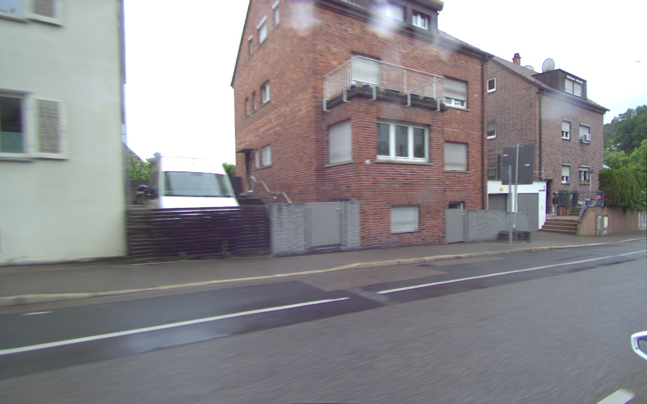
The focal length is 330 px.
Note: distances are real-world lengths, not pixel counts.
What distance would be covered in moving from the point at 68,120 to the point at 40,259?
284 centimetres

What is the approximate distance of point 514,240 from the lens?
13.6 m

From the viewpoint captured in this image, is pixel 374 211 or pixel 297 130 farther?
pixel 297 130

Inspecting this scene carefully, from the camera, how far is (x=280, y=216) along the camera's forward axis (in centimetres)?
891

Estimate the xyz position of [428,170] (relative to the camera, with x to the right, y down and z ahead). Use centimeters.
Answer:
(367, -116, 1187)

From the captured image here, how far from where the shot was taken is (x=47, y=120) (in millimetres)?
6787

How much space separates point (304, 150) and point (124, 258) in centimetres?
695

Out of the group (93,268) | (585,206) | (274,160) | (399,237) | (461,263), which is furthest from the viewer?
(585,206)

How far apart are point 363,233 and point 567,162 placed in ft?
65.9

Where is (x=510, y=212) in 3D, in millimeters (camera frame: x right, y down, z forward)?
(8152, 364, 14654)

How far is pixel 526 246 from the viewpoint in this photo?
12.2 metres

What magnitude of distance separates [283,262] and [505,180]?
11.0 meters

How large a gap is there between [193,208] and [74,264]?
102 inches

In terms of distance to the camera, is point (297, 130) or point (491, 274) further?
point (297, 130)

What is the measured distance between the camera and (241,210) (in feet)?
27.5

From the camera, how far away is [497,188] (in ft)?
57.7

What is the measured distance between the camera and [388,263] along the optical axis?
8550mm

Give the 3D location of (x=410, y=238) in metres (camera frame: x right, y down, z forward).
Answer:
(2.91, 1.13, 11.44)

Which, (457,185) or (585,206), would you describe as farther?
(585,206)

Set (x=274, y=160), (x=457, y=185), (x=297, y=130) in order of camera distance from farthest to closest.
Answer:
(x=457, y=185)
(x=274, y=160)
(x=297, y=130)

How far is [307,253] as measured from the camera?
9083 millimetres

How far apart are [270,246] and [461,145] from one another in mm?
11563

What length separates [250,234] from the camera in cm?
850
